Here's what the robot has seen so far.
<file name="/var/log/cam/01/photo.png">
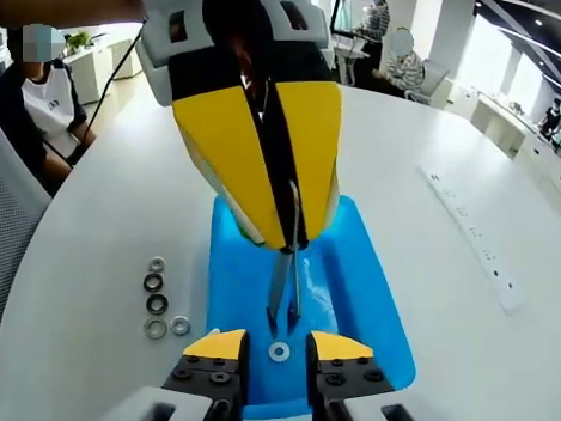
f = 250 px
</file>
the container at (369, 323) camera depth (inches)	6.7
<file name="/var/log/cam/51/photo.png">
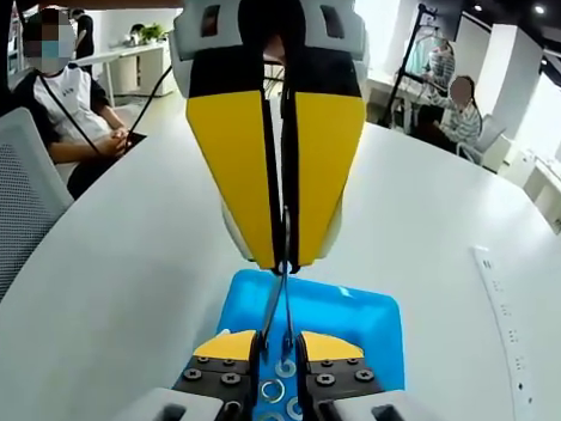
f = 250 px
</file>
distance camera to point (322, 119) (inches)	2.6
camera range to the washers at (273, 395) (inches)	5.7
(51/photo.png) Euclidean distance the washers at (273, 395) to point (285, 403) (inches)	0.4
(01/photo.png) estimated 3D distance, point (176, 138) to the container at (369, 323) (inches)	14.5
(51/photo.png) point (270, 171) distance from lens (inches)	2.5
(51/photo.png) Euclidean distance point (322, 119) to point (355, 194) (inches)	12.4
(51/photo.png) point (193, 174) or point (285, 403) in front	point (285, 403)
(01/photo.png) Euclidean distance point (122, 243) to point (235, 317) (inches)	5.4
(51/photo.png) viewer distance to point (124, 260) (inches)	8.3
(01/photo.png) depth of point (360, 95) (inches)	26.5
